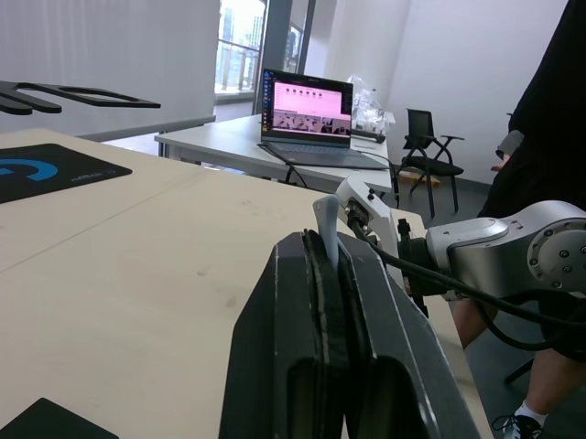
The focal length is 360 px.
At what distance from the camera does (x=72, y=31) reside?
939mm

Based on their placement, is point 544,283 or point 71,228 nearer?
point 544,283

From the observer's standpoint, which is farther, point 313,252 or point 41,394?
point 41,394

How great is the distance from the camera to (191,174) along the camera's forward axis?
0.642m

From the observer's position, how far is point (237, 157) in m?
1.045

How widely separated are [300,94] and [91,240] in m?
1.109

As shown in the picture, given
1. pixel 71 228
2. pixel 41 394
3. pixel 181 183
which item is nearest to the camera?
pixel 41 394

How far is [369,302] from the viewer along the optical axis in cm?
6.4

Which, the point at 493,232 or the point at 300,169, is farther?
the point at 300,169

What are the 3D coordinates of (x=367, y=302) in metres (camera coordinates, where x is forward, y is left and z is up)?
(0.064, -0.014, -0.014)

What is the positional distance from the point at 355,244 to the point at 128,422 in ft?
0.612

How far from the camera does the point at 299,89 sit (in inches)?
52.08

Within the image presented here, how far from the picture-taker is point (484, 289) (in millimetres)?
266

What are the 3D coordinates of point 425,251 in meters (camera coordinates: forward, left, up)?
(0.292, -0.112, -0.024)

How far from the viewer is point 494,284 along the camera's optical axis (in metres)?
0.262

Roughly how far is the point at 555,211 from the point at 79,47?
3.774 ft

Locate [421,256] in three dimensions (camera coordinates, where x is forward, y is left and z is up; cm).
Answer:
(28.9, -10.8, -2.8)

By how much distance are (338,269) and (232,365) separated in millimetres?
28

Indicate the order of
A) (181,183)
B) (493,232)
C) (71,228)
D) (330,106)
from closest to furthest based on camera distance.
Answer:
(493,232), (71,228), (181,183), (330,106)

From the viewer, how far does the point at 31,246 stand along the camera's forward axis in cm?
33.9

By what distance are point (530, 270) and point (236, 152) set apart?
0.902 metres

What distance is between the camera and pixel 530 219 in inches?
10.24

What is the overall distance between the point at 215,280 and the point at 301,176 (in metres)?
0.736
